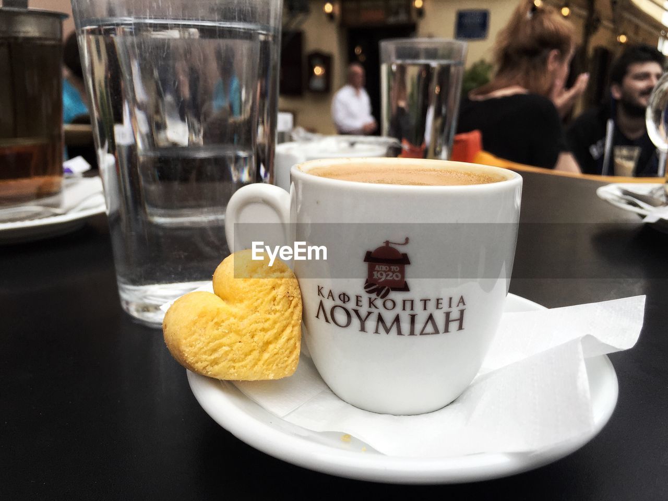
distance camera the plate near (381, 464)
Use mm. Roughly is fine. about 195 mm
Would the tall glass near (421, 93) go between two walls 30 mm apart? nope
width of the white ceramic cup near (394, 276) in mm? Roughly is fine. about 78 mm
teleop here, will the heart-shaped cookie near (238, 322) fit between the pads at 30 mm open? nope
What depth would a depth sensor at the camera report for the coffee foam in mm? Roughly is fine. about 265 mm
